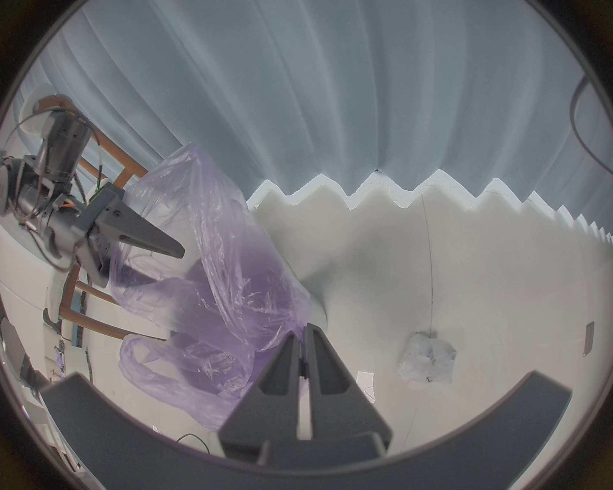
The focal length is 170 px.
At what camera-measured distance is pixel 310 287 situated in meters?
0.409

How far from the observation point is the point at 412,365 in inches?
9.11

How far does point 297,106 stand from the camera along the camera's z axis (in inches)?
12.83

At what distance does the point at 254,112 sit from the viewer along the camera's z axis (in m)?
0.298

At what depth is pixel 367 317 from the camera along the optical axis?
1.102 ft

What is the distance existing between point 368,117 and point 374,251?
1.044 ft

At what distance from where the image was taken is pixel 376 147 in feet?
1.274

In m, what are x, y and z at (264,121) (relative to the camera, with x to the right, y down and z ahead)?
(-0.097, -0.295, 0.326)

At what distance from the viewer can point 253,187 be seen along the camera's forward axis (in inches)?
23.29

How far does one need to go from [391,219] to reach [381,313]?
244 millimetres

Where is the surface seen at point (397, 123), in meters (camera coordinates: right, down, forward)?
(0.199, -0.270, 0.279)

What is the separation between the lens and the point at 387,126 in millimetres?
310

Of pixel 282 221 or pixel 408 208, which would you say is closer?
pixel 408 208

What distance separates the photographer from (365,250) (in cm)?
40.2

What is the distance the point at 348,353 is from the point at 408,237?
31.2cm

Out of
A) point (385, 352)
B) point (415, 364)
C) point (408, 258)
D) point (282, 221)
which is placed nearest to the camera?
point (415, 364)

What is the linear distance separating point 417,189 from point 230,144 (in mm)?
586

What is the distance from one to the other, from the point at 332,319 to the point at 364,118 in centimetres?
45.7

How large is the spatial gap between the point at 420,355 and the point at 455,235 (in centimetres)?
30.5

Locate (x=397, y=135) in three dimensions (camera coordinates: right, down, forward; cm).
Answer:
(20.9, -25.4, 30.2)

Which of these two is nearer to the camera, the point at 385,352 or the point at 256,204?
the point at 385,352

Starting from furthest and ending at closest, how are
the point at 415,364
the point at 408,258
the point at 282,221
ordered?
1. the point at 282,221
2. the point at 408,258
3. the point at 415,364

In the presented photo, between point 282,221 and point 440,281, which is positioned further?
point 282,221
